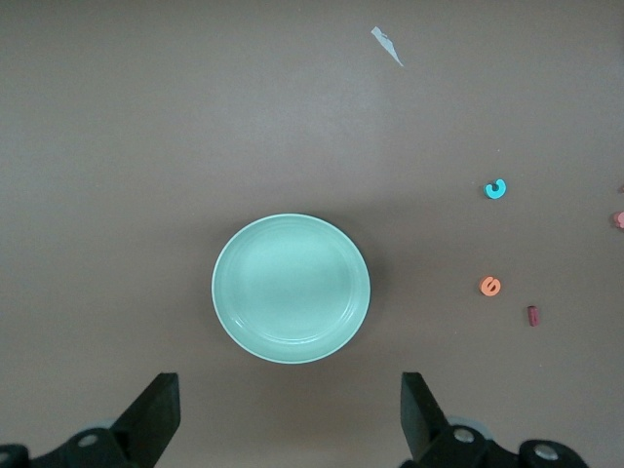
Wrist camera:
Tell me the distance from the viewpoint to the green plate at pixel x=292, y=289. about 19.4 inches
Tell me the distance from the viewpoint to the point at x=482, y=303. about 19.8 inches
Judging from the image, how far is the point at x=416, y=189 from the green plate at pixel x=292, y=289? about 8.0 inches
